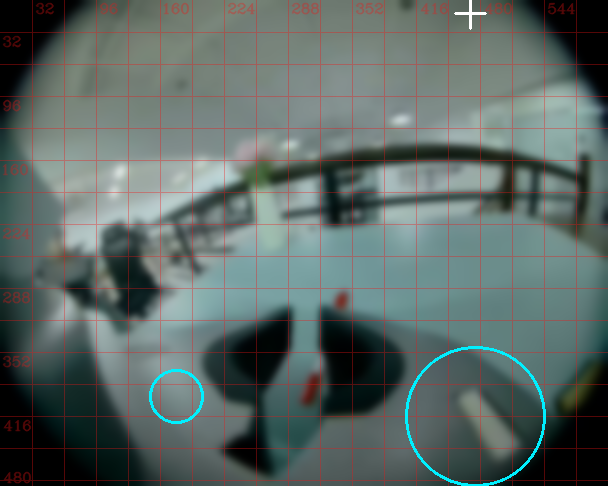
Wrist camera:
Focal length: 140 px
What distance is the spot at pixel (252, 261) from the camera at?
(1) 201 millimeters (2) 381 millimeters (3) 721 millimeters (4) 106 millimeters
2
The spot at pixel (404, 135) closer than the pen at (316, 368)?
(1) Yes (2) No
2
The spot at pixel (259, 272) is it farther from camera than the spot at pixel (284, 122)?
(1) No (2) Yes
1
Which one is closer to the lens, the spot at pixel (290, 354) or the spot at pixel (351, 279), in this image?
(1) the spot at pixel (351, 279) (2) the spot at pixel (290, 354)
2
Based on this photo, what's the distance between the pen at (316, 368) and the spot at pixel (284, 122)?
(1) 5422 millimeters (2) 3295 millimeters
1
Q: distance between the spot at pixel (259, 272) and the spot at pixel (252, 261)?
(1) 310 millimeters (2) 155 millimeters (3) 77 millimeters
3
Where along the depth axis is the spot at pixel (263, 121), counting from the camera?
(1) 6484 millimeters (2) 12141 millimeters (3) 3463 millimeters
3
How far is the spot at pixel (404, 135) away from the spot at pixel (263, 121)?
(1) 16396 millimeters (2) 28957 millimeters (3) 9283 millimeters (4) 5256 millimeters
4
